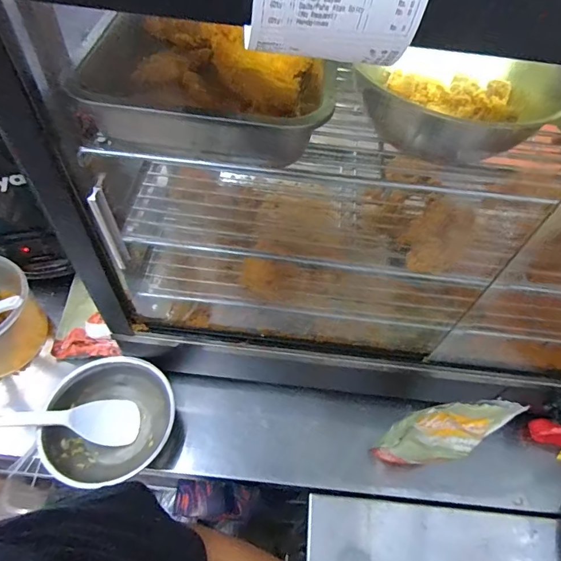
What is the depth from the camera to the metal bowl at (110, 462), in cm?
61.8
